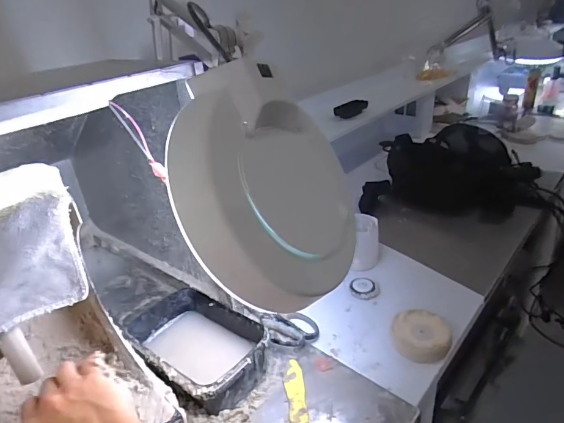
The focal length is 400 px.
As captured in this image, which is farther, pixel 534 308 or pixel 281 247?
pixel 534 308

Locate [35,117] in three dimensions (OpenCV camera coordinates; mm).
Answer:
(-222, -85, 366)

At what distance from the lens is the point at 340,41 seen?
2.019m

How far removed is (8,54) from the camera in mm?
653

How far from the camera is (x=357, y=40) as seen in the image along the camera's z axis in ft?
6.457

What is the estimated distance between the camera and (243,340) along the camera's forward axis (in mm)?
557

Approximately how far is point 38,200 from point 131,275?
481 mm

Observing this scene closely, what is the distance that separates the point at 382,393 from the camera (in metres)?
0.515

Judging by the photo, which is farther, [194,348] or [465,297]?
[465,297]

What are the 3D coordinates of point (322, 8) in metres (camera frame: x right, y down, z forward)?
(0.207, -1.020, 2.017)

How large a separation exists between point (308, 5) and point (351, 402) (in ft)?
6.596

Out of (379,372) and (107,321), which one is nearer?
(107,321)

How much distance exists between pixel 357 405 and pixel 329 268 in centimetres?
22.6

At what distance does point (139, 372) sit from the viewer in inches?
18.00

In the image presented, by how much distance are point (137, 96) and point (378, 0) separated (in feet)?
5.390

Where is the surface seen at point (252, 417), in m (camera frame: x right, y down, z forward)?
(-0.037, 0.255, 0.497)

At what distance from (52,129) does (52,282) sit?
44.0 cm

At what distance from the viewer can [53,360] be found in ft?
1.593

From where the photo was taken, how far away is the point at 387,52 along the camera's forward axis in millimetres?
1870

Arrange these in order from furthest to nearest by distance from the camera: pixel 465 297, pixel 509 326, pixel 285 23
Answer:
pixel 285 23 → pixel 509 326 → pixel 465 297

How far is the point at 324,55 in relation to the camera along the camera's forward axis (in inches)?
82.22

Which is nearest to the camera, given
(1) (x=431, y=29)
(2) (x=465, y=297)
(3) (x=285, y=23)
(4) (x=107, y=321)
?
(4) (x=107, y=321)

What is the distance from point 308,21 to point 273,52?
0.248m
